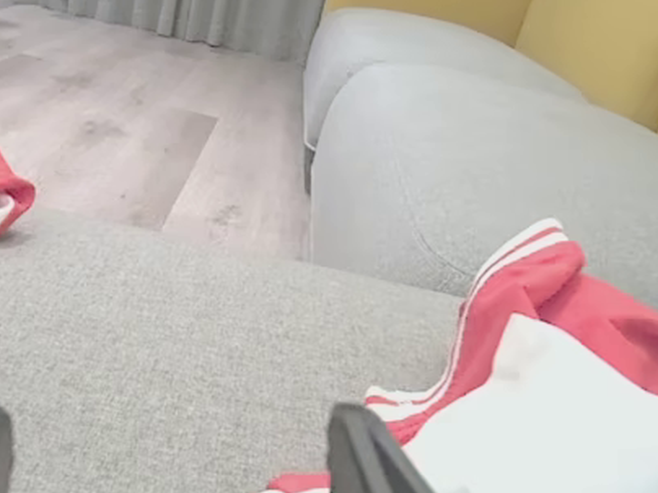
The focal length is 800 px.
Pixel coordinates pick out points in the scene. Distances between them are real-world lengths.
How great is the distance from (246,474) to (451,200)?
567 mm

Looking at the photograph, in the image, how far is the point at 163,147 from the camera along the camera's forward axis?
2029 mm

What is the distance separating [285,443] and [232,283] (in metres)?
0.143

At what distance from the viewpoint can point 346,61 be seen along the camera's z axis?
1.845m

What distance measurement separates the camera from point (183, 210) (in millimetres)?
1631

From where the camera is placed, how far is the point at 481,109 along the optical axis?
1184 mm

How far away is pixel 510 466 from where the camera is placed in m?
0.176

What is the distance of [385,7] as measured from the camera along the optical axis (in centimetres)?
289.9

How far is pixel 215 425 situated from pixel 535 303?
0.376 feet

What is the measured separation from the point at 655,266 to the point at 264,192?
4.028 ft

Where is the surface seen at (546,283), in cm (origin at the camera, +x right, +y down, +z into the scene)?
(7.1, 1.4, 28.4)

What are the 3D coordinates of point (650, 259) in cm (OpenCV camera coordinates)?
(26.5, 1.5, 73.6)

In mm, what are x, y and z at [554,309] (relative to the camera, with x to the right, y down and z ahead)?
(72, 22, 279)

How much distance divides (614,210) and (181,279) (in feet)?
1.759

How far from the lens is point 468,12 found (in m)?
2.864

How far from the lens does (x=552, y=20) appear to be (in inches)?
100.46

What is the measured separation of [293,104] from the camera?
2900mm

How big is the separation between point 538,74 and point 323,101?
1.575 ft
